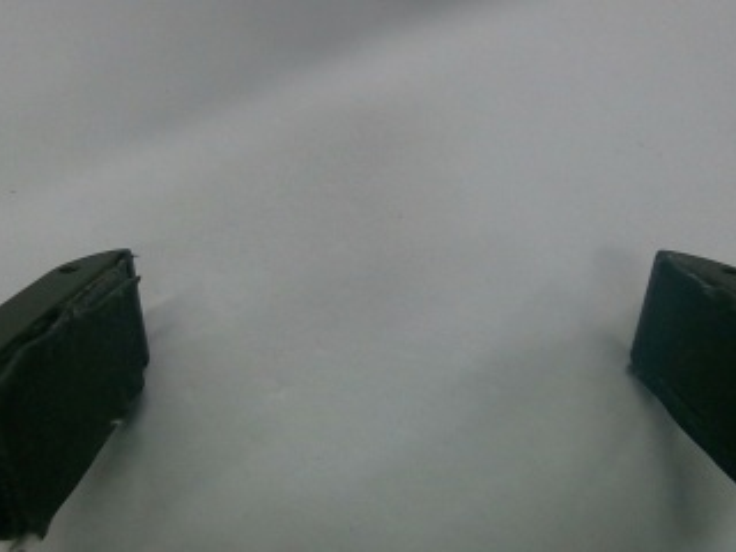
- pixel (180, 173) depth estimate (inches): 4.5
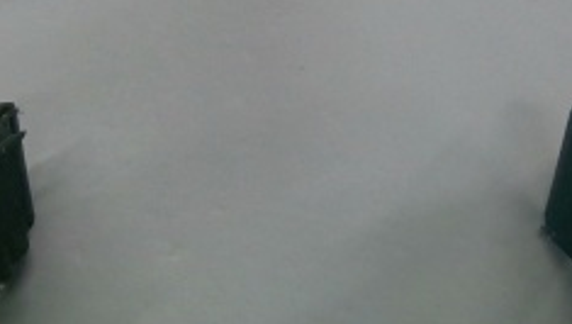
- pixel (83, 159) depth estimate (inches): 4.0
